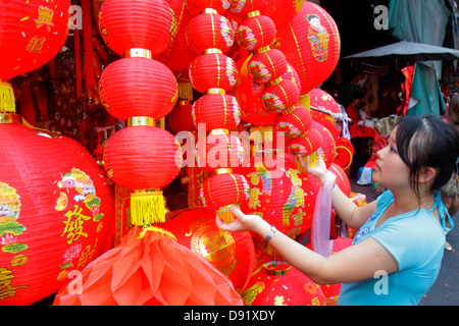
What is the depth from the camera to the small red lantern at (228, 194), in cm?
107.1
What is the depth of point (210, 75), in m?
1.088
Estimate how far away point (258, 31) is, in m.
1.200
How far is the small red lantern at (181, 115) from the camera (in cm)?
171.3
